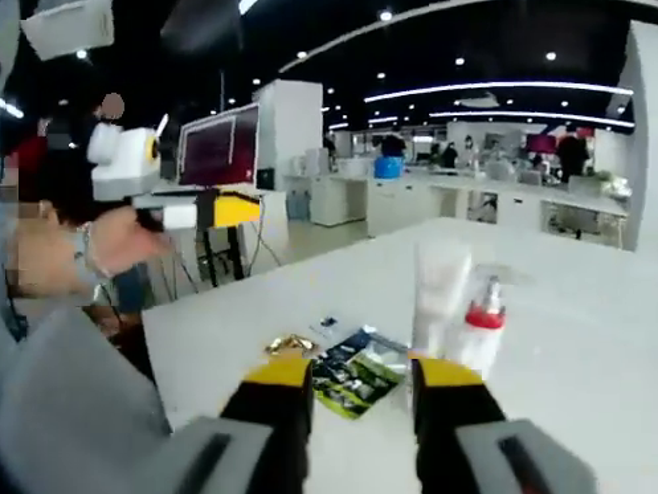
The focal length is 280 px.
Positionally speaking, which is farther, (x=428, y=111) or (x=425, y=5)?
(x=428, y=111)

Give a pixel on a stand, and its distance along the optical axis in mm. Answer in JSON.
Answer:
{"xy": [236, 253], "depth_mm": 926}

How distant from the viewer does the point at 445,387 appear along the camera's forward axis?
0.078 meters

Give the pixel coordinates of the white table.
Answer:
(609, 362)

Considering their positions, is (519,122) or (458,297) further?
(519,122)

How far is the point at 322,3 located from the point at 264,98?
2498mm

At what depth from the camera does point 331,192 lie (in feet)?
13.064

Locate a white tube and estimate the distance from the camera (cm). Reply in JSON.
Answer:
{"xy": [440, 293], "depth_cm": 23.7}

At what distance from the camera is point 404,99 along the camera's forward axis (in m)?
5.236

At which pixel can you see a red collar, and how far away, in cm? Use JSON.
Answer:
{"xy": [483, 322], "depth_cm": 20.9}

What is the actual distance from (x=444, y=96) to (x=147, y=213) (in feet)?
20.151

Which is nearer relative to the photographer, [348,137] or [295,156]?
[295,156]

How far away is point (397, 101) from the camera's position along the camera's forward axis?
208.82 inches

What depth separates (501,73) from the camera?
334.6 centimetres

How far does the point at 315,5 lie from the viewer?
2229 millimetres

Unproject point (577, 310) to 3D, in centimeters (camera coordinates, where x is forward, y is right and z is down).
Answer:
(36.0, 46.9, 13.1)

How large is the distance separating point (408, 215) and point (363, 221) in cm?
137.8

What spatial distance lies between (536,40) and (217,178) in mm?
3967

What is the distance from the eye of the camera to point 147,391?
0.278 metres

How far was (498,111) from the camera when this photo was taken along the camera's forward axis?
183.41 inches

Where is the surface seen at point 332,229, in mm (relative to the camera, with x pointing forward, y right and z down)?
(3966, 57, -247)
